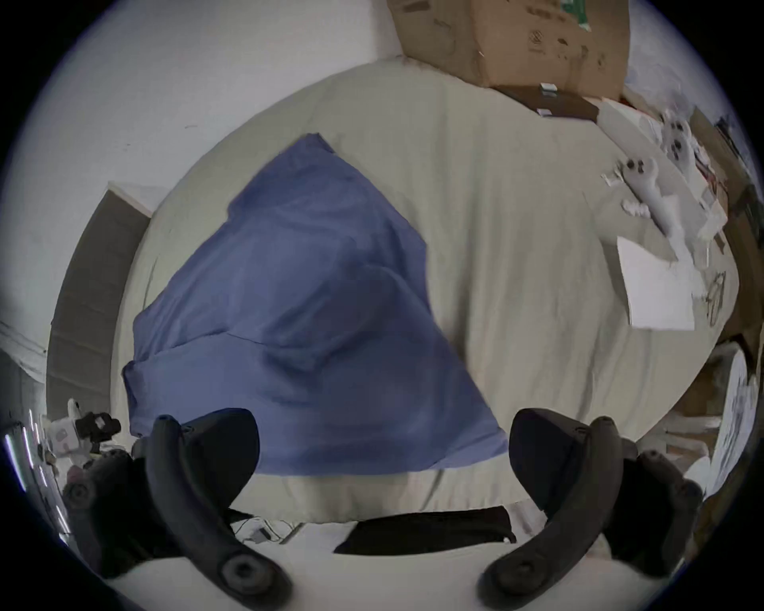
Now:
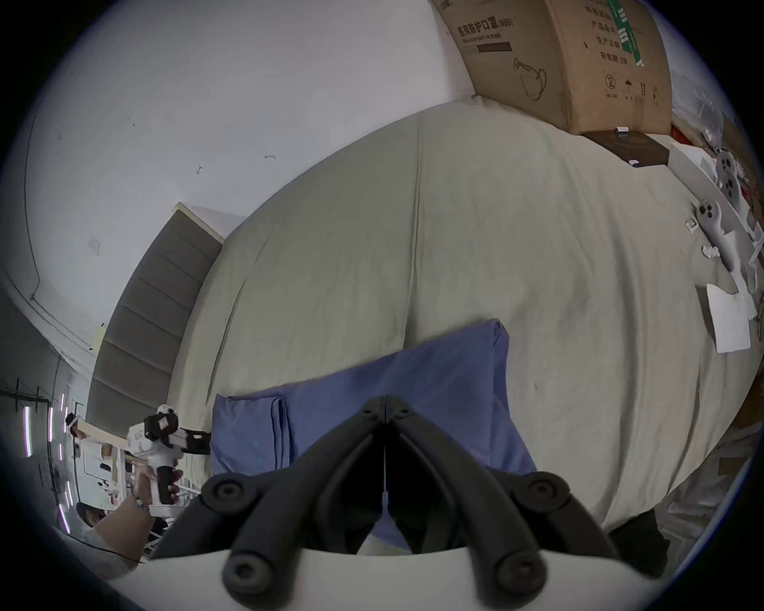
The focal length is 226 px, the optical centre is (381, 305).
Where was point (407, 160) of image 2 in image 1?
[300, 121]
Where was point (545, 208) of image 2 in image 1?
[401, 153]
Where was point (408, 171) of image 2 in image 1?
[295, 131]
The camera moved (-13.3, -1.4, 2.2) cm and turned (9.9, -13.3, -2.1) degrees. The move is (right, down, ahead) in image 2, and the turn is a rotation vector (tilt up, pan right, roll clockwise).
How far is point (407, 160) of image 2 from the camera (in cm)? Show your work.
Match in image 1: (300, 121)
Lens distortion: too large to triangulate
Depth by eye ≈ 46.4 cm
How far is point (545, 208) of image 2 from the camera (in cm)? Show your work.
Match in image 1: (401, 153)
Lens distortion: too large to triangulate
Depth by eye ≈ 23.8 cm
